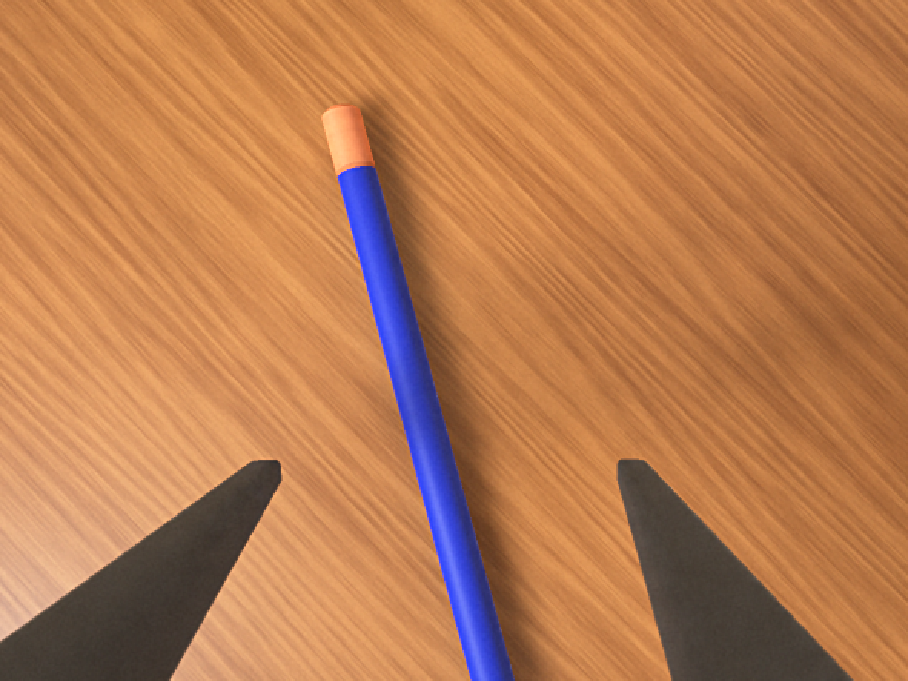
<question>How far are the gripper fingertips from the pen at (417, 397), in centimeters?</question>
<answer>Around 2.2 cm.</answer>
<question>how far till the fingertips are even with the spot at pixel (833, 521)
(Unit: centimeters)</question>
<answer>Around 2.1 cm.</answer>
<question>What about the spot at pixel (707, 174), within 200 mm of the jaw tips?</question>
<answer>Yes.</answer>
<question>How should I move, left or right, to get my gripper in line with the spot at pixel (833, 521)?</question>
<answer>Right.</answer>
